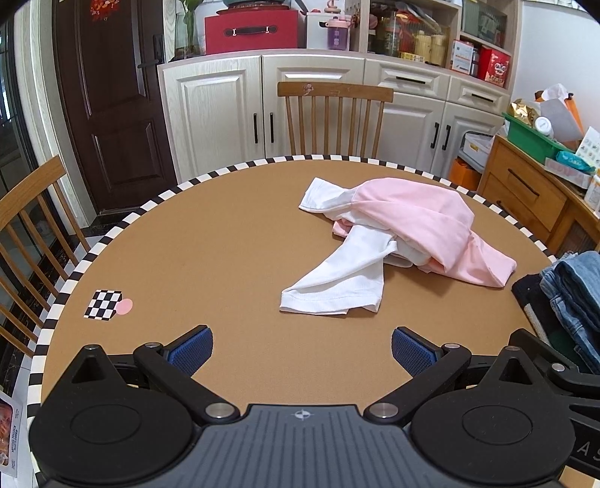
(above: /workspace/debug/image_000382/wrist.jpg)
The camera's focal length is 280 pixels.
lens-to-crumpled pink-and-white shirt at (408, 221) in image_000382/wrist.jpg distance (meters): 0.33
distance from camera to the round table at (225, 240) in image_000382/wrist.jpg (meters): 0.41
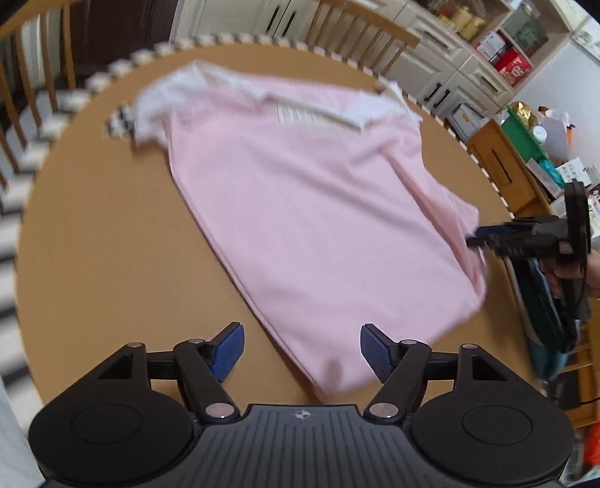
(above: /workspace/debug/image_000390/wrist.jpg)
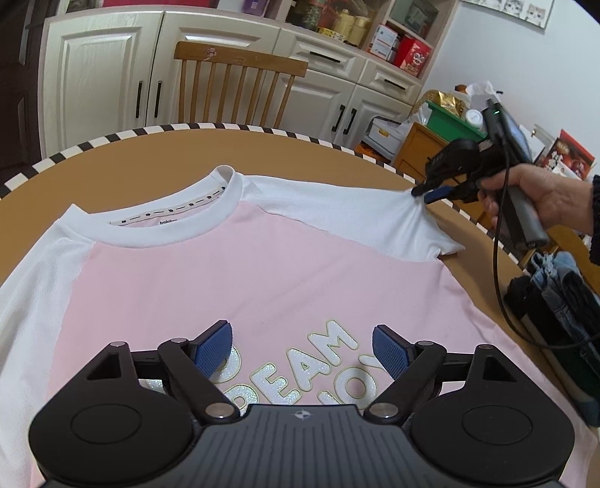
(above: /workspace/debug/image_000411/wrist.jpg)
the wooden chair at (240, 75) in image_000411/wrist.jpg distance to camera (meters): 0.78
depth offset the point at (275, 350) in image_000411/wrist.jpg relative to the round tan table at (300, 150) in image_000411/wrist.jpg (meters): -0.26
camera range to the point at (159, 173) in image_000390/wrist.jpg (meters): 0.23
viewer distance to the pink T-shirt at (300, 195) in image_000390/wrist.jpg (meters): 0.27
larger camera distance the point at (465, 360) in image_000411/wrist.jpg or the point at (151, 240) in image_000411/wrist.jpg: point at (151, 240) in image_000411/wrist.jpg
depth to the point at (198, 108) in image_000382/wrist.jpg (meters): 1.02
